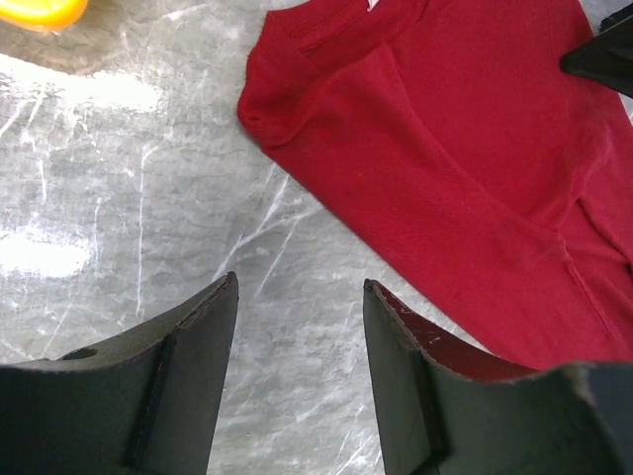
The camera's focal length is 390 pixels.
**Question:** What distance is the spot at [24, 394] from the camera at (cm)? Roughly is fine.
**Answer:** roughly 5 cm

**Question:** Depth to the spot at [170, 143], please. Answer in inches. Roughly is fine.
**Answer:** roughly 9 in

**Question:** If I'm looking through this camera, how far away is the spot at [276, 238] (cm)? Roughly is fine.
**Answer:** roughly 26 cm

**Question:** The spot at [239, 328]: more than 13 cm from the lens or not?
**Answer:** yes

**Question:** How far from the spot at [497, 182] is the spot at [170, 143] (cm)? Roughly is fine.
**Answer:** roughly 25 cm

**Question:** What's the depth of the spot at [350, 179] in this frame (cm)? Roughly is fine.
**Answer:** roughly 26 cm

